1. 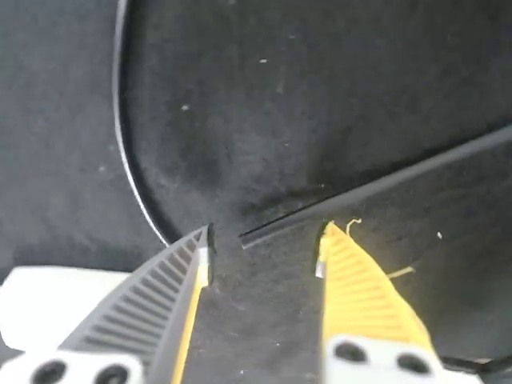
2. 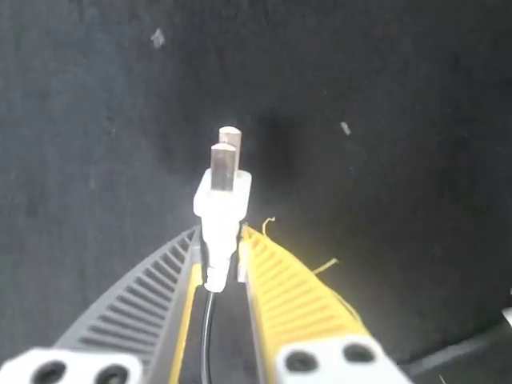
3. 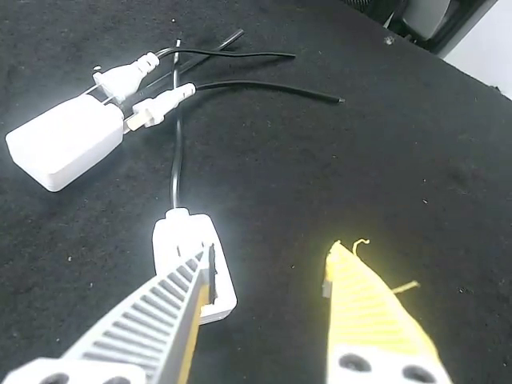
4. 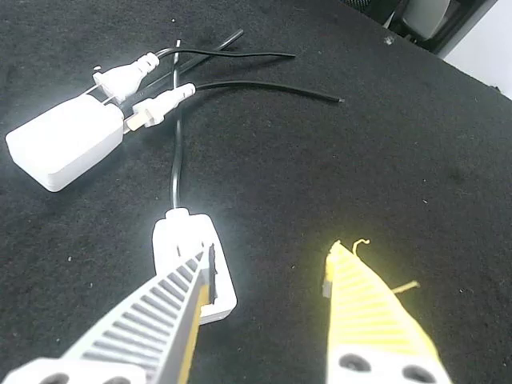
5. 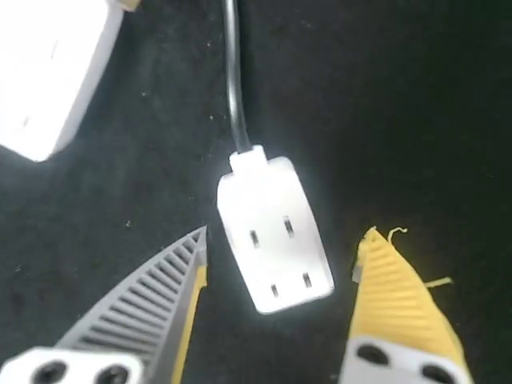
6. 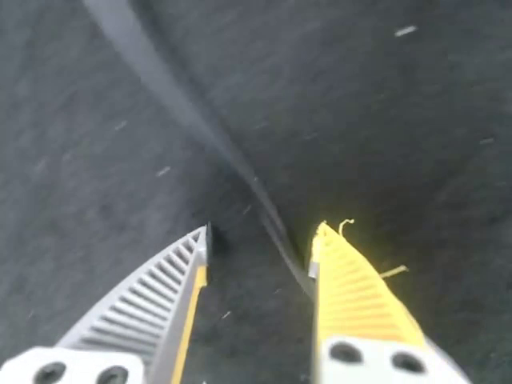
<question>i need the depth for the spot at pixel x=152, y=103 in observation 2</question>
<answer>0.120 m</answer>
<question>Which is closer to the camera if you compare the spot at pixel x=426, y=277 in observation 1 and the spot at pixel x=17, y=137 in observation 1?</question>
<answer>the spot at pixel x=17, y=137 in observation 1</answer>
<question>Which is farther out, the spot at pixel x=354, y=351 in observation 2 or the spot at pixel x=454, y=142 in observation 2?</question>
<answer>the spot at pixel x=454, y=142 in observation 2</answer>
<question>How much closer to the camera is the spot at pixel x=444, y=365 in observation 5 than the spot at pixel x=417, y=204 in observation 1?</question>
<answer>0.073 m</answer>
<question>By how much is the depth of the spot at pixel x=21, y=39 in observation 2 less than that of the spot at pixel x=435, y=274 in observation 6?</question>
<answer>0.024 m</answer>
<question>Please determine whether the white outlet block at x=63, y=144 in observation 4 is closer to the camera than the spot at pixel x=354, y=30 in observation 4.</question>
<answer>yes</answer>
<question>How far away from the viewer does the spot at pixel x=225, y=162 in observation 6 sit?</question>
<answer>0.119 m</answer>
